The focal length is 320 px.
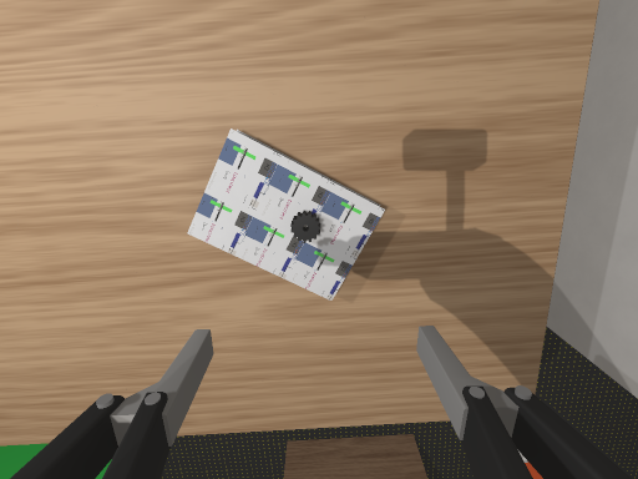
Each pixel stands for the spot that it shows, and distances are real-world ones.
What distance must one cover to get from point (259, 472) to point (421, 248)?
5.973ft

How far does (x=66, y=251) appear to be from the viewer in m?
0.384

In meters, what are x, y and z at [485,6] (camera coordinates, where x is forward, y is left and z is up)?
(0.314, -0.164, 0.228)

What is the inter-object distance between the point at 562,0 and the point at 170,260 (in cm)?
49.9

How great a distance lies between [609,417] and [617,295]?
1647 millimetres

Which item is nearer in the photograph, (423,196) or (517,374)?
(423,196)

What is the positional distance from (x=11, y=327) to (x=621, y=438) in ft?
8.070

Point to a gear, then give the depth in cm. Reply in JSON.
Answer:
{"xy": [305, 231], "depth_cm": 33.4}

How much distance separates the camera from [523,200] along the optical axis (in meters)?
0.370

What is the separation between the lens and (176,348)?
42.4 cm

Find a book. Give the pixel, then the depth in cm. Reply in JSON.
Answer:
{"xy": [267, 207], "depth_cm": 34.3}

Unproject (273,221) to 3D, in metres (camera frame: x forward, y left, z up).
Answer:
(0.348, 0.049, 0.020)

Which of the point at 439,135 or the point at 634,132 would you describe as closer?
the point at 439,135

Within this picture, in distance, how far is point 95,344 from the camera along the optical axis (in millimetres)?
421

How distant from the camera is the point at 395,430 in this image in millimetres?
1604

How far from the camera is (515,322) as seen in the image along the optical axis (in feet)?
1.367

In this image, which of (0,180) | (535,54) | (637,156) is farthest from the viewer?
(637,156)

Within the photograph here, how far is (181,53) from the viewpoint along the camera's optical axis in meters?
0.323

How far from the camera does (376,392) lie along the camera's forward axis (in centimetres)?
44.7
